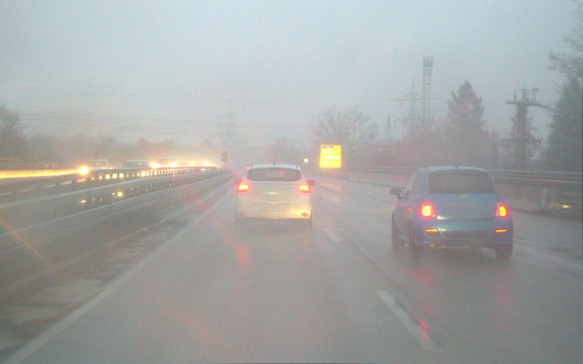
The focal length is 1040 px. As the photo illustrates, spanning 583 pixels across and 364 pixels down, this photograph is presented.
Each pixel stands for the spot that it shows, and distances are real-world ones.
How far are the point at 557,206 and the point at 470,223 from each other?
50.9 inches

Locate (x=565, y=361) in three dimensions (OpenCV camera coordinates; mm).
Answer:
(2163, 1427, 8167)

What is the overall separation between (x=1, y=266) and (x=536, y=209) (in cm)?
771

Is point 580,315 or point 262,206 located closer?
point 580,315

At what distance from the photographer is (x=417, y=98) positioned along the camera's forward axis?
50.3ft

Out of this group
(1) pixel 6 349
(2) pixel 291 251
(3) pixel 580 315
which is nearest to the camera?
(1) pixel 6 349

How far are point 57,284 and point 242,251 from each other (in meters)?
9.51

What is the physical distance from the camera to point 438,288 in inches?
605

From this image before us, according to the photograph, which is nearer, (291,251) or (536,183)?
(536,183)

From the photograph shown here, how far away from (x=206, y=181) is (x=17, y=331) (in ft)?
41.5

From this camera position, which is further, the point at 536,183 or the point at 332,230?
the point at 332,230

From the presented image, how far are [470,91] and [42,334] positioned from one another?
8.33 metres

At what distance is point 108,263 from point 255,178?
24.3 ft

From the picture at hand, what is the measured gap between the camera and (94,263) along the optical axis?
49.8ft

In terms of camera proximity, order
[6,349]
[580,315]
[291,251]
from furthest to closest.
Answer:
1. [291,251]
2. [580,315]
3. [6,349]

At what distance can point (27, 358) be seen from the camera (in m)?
8.10

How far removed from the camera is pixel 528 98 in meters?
15.4

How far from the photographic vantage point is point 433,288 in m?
15.3

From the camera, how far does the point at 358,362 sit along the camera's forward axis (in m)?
8.20

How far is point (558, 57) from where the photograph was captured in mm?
15147

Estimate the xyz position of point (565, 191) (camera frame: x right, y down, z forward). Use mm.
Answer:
(4061, 193, 15331)

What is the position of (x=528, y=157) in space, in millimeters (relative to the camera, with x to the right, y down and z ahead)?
(3557, -305, 15482)

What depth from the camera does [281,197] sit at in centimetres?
2206
